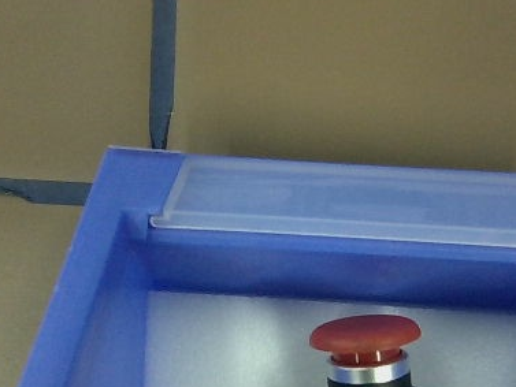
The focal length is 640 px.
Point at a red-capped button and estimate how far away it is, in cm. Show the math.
Pixel: (367, 339)
Edge pixels: (310, 344), (420, 336)
Apparent size = sqrt((420 - 310)**2 + (344 - 336)**2) = 110 px
Actual size ~ 3.9 cm
Distance = focal length * actual size / apparent size = 640 * 3.9 / 110 = 22.7 cm
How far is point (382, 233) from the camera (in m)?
0.207
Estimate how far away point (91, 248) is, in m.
0.192
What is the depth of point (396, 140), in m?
0.273
